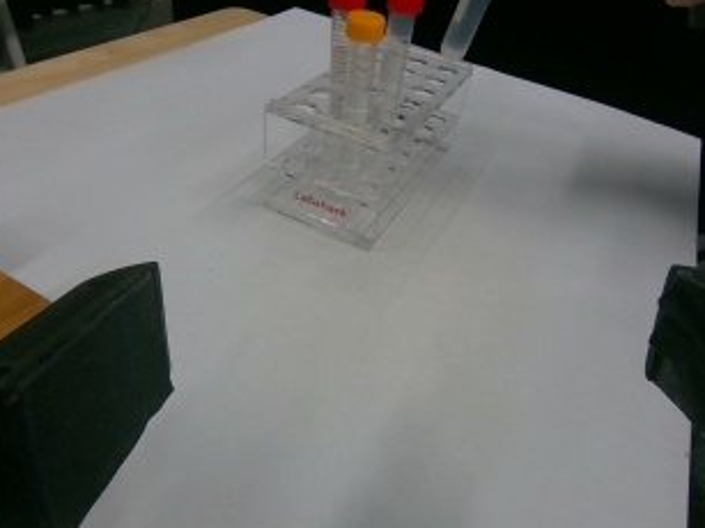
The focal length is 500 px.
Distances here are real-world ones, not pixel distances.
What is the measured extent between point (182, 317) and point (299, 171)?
4.59 inches

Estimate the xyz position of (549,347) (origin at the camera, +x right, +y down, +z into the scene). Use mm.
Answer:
(108, 46, 270)

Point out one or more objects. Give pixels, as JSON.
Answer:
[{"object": "clear rack", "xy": [368, 136]}]

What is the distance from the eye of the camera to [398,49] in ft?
1.022

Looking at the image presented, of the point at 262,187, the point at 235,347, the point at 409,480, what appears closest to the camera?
the point at 409,480

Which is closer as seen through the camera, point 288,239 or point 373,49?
point 373,49

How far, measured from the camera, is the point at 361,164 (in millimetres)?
296

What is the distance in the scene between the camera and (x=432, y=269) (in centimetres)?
30.6

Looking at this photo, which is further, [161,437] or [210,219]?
[210,219]

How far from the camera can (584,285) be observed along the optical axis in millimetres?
311

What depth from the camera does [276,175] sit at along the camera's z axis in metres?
0.360

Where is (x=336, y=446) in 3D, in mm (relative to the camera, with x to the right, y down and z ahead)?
(-7, 78, 214)

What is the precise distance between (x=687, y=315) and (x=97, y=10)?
8.773 ft

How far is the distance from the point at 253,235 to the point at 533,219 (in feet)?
0.654

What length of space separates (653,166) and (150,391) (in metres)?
0.482

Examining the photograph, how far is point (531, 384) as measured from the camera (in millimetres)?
250

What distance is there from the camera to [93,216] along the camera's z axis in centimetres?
30.5

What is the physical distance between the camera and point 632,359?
0.270 meters
